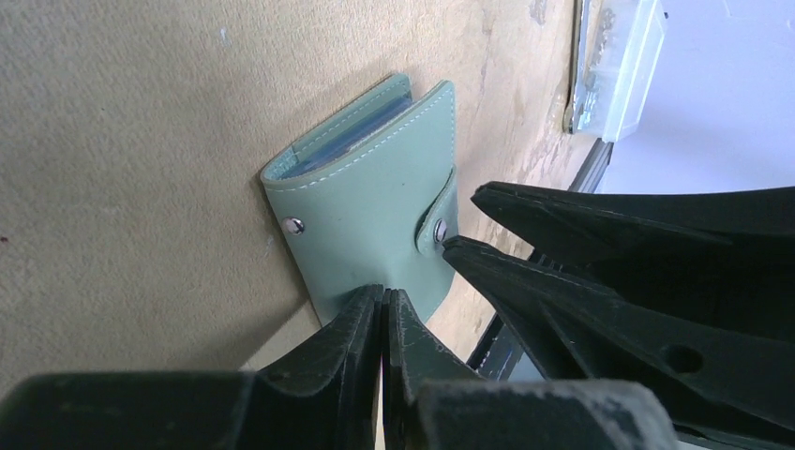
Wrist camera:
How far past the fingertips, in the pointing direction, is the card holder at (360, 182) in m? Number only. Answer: 0.010
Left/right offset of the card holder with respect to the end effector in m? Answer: left by 0.005
